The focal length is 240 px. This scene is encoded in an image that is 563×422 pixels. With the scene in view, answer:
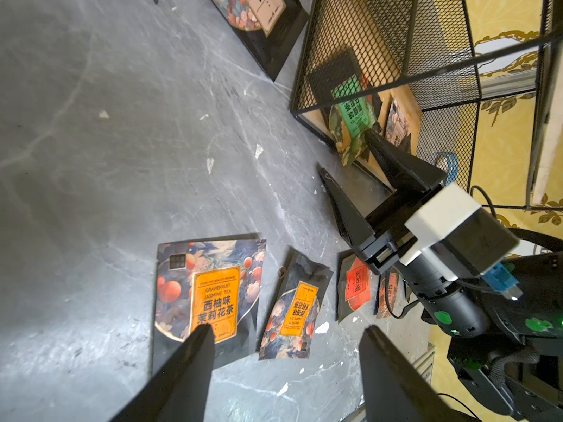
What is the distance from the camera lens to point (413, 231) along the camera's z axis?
0.192 meters

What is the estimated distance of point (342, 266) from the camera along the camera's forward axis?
0.284 metres

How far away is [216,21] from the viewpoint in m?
0.153

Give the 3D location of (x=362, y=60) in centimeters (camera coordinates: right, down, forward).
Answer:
(9.0, -15.6, 25.5)

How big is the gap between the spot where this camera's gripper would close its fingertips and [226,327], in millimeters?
96

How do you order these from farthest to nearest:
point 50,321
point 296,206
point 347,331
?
1. point 347,331
2. point 296,206
3. point 50,321

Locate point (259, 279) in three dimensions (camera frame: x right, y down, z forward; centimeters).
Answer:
(-1.8, 5.3, 19.7)

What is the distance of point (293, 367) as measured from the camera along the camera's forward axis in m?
0.242

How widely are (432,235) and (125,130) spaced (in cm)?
21.4

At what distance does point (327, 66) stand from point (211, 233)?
0.170 metres

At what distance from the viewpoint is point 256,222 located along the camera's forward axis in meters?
0.192

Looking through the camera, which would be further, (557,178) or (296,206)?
(557,178)

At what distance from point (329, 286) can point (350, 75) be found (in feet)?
0.696

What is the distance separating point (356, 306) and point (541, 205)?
641mm

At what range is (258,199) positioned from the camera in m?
0.191

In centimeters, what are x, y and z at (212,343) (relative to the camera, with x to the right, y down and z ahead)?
(-2.8, 5.1, 9.9)

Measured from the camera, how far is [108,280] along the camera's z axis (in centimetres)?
12.6

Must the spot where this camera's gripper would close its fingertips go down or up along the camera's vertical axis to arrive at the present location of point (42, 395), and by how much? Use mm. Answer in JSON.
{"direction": "down", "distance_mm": 32}

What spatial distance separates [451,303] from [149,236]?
254 mm

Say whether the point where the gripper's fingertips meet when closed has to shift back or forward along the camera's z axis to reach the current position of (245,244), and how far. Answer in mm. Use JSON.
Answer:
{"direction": "forward", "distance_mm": 87}

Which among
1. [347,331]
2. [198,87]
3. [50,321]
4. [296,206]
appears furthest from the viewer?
[347,331]

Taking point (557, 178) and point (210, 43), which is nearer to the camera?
point (210, 43)

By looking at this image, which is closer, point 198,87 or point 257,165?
point 198,87

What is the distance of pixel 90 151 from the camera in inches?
4.55

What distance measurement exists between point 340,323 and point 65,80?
322 mm

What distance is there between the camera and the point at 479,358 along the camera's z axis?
0.210 m

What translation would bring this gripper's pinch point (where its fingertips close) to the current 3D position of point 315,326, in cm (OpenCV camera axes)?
(3.6, 7.1, 16.7)
